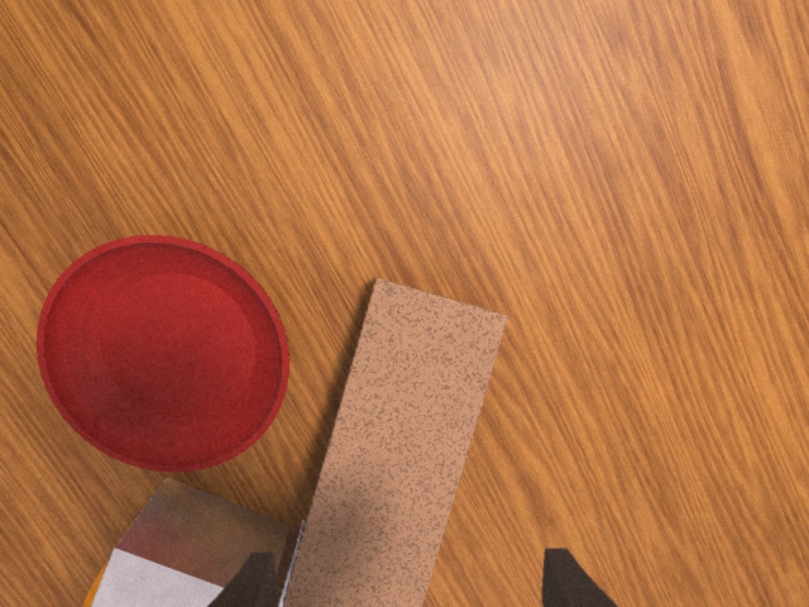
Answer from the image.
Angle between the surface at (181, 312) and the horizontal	0 degrees
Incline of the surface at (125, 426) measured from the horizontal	39 degrees
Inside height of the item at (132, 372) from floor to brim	2.0 cm
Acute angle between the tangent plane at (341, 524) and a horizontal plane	10 degrees
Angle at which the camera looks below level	77 degrees
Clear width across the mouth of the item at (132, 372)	12.3 cm
